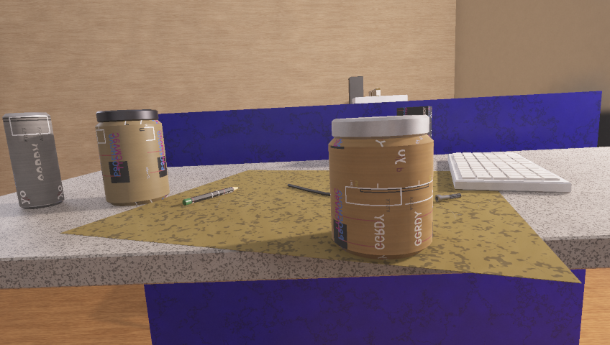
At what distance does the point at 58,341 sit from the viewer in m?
1.64

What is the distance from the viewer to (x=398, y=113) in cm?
73.7

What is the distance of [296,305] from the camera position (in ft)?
3.50

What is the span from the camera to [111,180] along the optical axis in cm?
45.5

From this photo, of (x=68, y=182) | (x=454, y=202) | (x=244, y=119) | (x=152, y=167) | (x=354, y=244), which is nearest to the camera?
(x=354, y=244)

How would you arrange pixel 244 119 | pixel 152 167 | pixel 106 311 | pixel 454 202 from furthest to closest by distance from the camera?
pixel 106 311 > pixel 244 119 > pixel 152 167 > pixel 454 202

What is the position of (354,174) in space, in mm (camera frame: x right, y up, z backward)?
(36, -1, -245)

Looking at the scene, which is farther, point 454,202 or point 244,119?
point 244,119

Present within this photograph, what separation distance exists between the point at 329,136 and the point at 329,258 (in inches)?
29.03

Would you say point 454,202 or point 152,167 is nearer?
point 454,202

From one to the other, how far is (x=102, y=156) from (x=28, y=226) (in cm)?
11.7

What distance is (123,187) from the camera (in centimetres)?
45.5

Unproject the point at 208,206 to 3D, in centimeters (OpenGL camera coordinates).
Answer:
(-12.6, -4.4, -43.9)

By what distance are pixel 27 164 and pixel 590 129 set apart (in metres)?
1.29

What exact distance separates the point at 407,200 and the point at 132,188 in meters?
0.38

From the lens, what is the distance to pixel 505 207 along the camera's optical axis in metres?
0.37

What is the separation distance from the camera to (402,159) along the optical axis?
0.774 feet

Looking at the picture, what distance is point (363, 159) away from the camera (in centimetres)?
24.0

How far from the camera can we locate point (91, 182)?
0.69 m

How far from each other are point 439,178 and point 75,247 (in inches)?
19.29

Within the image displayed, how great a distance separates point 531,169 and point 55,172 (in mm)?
693

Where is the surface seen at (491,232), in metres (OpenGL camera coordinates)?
(0.165, -0.053, -0.298)
